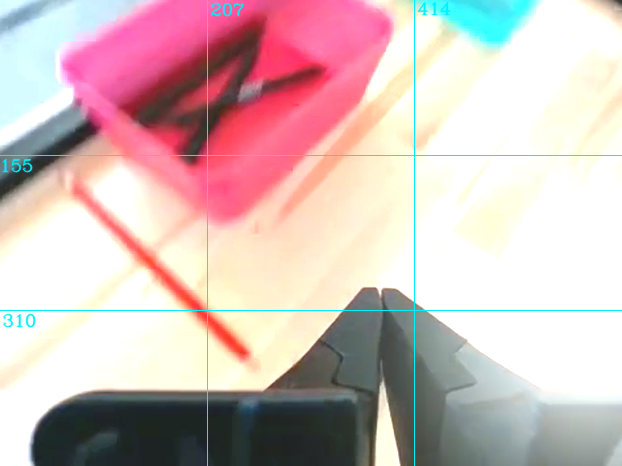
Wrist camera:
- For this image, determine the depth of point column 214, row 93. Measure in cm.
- 33.1 centimetres.
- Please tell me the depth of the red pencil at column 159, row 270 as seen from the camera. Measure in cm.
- 26.4 centimetres.
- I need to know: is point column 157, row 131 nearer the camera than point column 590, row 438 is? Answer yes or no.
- No.
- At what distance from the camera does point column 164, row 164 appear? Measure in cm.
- 25.6 centimetres.
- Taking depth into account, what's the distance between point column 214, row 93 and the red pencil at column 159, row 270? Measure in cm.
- 14.7 centimetres.
